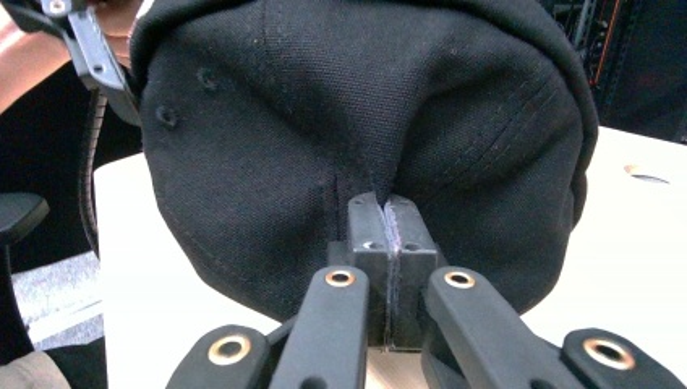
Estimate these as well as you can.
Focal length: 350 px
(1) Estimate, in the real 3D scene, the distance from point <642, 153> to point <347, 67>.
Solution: Roughly 43.4 cm.
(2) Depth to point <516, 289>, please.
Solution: Roughly 14.3 cm.
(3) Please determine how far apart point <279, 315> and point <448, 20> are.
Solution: Roughly 11.6 cm.
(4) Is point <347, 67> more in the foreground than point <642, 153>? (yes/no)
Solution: Yes.
